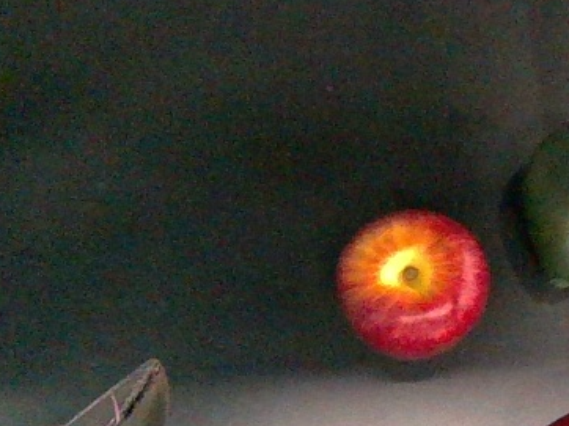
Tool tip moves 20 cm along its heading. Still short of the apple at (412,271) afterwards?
no
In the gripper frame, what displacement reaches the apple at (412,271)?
right 1.0 cm, down 8.7 cm, forward 17.4 cm
